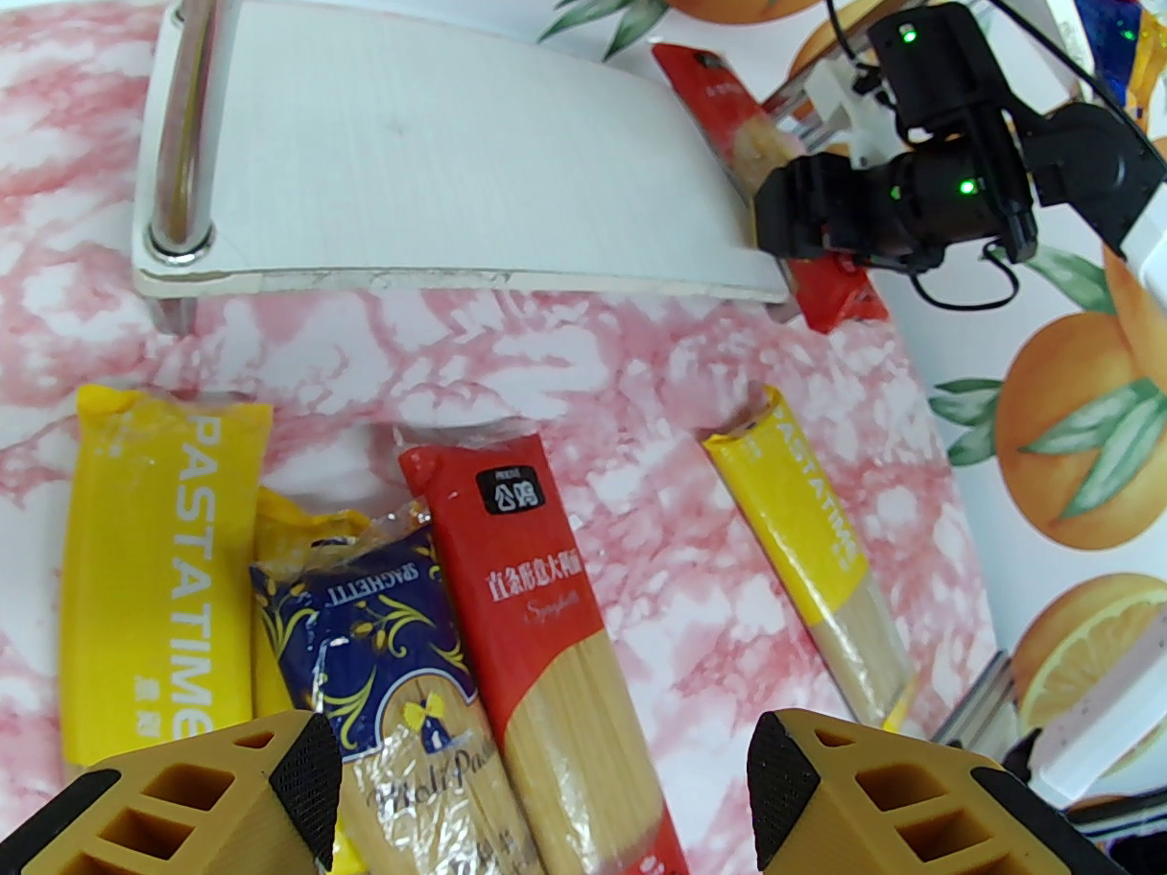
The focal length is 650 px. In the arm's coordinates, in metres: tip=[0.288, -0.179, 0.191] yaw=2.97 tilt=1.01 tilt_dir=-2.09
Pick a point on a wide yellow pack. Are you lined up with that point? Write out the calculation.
Wide yellow pack: at (155, 594)
Going straight down, the gripper lands at: (298, 712)
Error right in the image ≈ -0.063 m
Error up in the image ≈ 0.037 m
Image right, in the arm's axes = (cos(yaw), sin(yaw)) = (cos(2.97), sin(2.97)) = (-0.985, 0.171)
Image up, in the arm's axes = (-sin(yaw), cos(yaw)) = (-0.171, -0.985)
Move = error right × image right + error up × image up = -0.063 × (-0.985, 0.171) + 0.037 × (-0.171, -0.985) = (0.056, -0.047) m
New position = tip + move = (0.288, -0.179) + (0.056, -0.047) = (0.344, -0.226) m
Length of the move = √(0.056² + (-0.047)²) = 0.073 m
Lined up (within 0.02 m)? 0.073 ≥ 0.02, so no
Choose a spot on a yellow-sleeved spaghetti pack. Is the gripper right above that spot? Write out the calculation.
Yellow-sleeved spaghetti pack: at (765, 461)
Going straight down, the gripper lands at: (298, 712)
Error right in the image ≈ 0.274 m
Error up in the image ≈ 0.156 m
Image right, in the arm's axes = (cos(yaw), sin(yaw)) = (cos(2.97), sin(2.97)) = (-0.985, 0.171)
Image up, in the arm's axes = (-sin(yaw), cos(yaw)) = (-0.171, -0.985)
Move = error right × image right + error up × image up = 0.274 × (-0.985, 0.171) + 0.156 × (-0.171, -0.985) = (-0.297, -0.107) m
New position = tip + move = (0.288, -0.179) + (-0.297, -0.107) = (-0.009, -0.286) m
Length of the move = √((-0.297)² + (-0.107)²) = 0.316 m
Lined up (within 0.02 m)? 0.316 ≥ 0.02, so no
